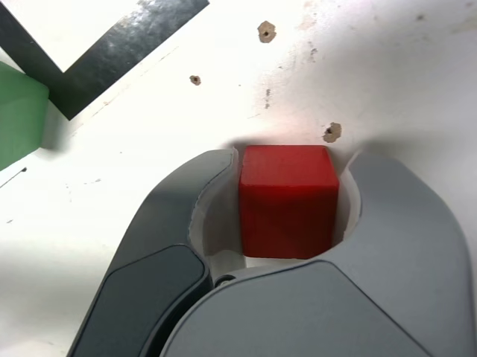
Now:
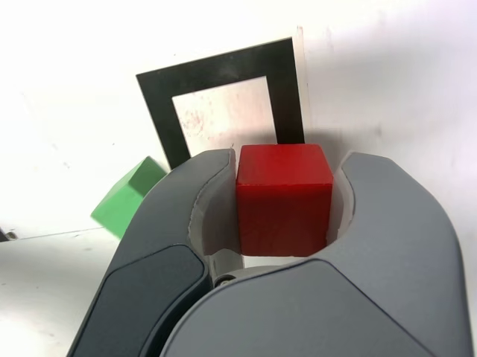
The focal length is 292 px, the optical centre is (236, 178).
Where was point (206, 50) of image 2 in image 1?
out of view
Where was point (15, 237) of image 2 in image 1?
out of view
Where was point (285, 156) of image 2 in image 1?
moved
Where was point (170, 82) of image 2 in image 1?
out of view
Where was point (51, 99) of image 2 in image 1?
out of view
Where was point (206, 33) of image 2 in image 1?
out of view
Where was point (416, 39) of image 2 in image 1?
out of view
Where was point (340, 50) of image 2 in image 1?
out of view
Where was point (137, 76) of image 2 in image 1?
out of view
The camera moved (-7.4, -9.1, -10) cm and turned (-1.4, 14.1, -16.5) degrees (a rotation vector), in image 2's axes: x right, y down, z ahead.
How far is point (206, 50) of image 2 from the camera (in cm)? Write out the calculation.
Match in image 1: out of view, so can't triangulate
Estimated depth ≈ 17.2 cm
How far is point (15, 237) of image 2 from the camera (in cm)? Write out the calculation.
Match in image 1: out of view, so can't triangulate
Estimated depth ≈ 25.7 cm
